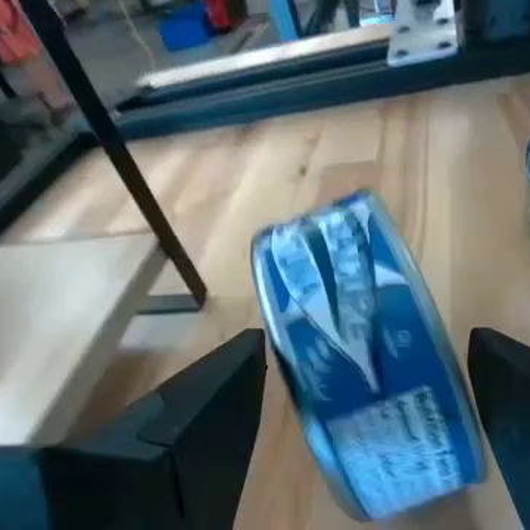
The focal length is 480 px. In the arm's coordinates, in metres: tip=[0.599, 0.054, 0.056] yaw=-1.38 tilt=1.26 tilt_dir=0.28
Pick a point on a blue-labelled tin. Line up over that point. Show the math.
Blue-labelled tin: at (364, 374)
Spot straight below the gripper: (374, 352)
Gap right in the picture ≈ -0.001 m
Gap up in the picture ≈ -0.013 m
Picture right, in the arm's axes = (cos(yaw), sin(yaw)) = (cos(-1.38), sin(-1.38)) = (0.190, -0.982)
Picture up, in the arm's axes = (-sin(yaw), cos(yaw)) = (0.982, 0.190)
Move = gap right * picture right + gap up * picture up = -0.001 * (0.190, -0.982) + (-0.013) * (0.982, 0.190) = (-0.013, -0.001) m
Goal = tip + move = (0.599, 0.054) + (-0.013, -0.001) = (0.586, 0.053) m
Length of the move = sqrt((-0.013)^2 + (-0.001)^2) = 0.013 m
Lined up before moving (within 0.02 m)? 0.013 < 0.02, so yes
